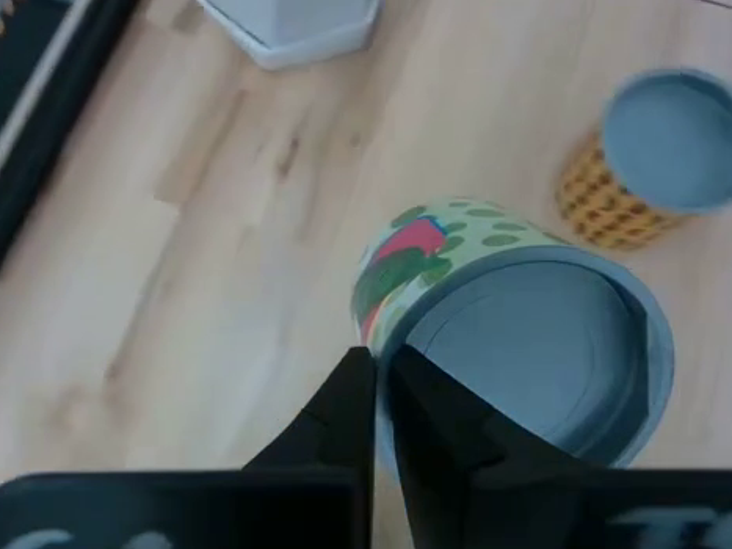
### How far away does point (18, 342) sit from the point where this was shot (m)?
Approximately 0.300 m.

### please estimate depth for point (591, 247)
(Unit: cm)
Approximately 27.1 cm.

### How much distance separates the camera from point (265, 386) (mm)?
Approximately 294 mm.

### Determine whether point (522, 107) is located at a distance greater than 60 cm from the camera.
No.

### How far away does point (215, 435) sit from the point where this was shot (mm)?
Approximately 288 mm.

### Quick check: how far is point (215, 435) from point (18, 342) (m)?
Approximately 0.139 m.

